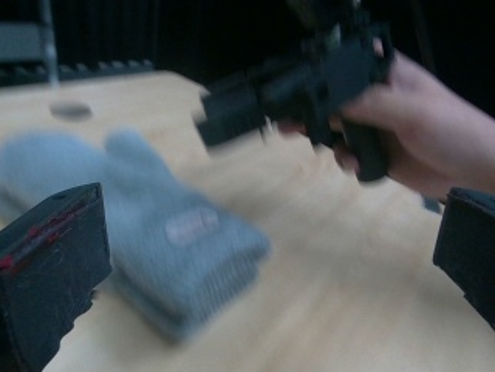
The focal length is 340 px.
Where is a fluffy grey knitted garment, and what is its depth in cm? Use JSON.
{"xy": [187, 251], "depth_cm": 20.5}
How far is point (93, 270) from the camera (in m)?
0.083
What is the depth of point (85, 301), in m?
0.080
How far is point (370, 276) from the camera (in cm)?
29.7
